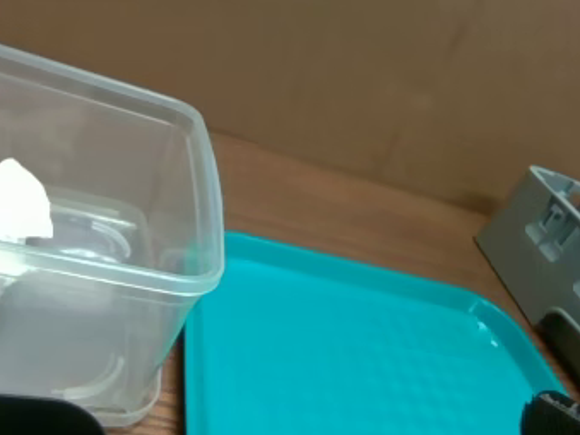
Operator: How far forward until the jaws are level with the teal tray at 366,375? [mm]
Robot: 220 mm
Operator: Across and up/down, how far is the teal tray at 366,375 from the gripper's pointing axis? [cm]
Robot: 7.3 cm right / 18.9 cm down
